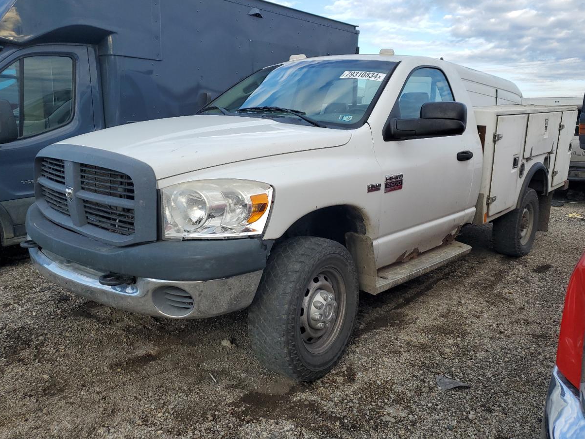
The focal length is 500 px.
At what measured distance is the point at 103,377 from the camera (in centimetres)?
299

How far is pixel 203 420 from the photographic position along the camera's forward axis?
2613 mm

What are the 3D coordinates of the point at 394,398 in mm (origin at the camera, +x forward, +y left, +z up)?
(2830, -579, -1012)

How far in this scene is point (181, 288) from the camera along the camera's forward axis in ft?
7.92

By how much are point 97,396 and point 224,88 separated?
15.6 feet

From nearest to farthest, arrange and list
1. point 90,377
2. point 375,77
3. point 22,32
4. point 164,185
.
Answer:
1. point 164,185
2. point 90,377
3. point 375,77
4. point 22,32

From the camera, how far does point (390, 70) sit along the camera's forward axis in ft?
12.1

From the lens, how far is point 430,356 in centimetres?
330

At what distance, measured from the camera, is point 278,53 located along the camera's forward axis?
24.0ft

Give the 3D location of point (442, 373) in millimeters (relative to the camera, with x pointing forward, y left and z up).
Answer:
(3089, -926, -952)

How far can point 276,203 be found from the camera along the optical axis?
258 centimetres

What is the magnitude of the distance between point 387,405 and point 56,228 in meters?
2.14

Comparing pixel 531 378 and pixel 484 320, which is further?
pixel 484 320

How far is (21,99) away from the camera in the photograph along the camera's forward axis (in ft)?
15.8

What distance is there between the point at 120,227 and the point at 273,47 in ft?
17.3

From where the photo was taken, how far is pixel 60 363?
3.15 metres

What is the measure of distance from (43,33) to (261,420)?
4273mm

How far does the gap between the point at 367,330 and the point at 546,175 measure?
335cm

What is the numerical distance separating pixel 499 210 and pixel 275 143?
113 inches

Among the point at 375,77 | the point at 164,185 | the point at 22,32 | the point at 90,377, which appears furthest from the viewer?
the point at 22,32

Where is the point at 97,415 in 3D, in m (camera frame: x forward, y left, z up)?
(2.64, 1.03, -1.03)

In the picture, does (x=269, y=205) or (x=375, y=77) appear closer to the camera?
(x=269, y=205)

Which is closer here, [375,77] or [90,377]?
[90,377]
